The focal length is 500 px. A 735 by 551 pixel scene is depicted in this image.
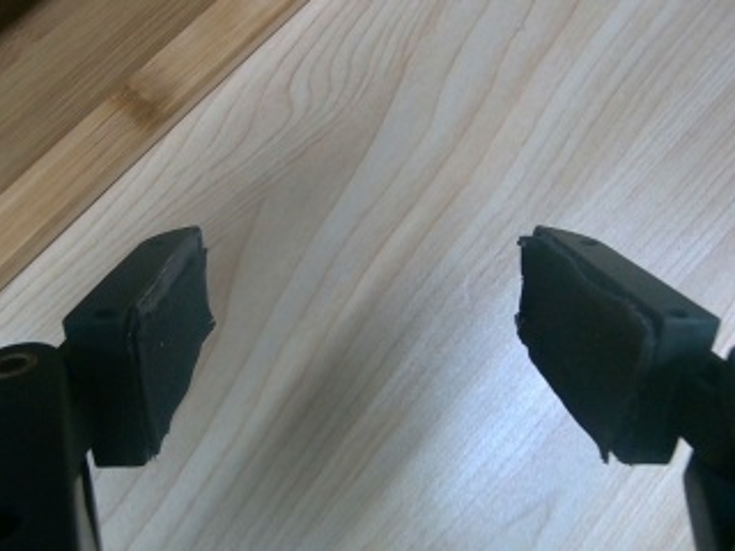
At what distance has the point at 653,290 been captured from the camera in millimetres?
81

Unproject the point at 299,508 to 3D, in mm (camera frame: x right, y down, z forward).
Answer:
(-21, 72, 152)

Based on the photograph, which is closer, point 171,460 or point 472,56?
point 171,460

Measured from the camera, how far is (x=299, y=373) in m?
0.16

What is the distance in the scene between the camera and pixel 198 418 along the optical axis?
15.6 cm

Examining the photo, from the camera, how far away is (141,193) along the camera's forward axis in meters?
0.17

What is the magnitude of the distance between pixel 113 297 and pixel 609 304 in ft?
0.26

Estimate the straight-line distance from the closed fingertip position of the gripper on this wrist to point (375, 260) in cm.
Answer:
6.6

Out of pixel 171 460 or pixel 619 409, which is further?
pixel 171 460

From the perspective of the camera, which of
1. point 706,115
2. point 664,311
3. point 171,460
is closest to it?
point 664,311

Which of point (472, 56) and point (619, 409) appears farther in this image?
point (472, 56)

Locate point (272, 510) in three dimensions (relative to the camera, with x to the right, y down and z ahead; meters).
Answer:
(-0.030, 0.073, 0.151)

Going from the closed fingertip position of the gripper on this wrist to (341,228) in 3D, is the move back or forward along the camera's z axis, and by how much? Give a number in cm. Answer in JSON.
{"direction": "forward", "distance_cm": 6.8}

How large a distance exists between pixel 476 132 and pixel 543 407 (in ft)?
0.33

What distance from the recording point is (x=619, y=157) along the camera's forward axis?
0.621 feet

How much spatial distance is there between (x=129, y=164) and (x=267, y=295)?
0.07 metres

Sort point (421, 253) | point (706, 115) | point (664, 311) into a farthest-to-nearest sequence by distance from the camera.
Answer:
point (706, 115) → point (421, 253) → point (664, 311)

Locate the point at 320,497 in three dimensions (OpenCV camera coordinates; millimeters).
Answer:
(-15, 69, 153)

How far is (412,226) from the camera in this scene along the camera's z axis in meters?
0.18

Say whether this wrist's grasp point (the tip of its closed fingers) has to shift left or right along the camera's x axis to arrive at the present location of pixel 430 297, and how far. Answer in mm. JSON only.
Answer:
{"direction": "right", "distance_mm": 24}

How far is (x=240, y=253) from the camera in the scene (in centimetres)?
17.1

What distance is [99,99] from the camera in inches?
6.96

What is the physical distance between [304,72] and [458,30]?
64 millimetres

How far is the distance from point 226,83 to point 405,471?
153mm

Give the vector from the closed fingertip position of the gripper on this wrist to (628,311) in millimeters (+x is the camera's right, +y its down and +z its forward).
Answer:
(42, 10, -29)

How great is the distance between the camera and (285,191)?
178 millimetres

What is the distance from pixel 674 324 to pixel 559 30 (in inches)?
6.62
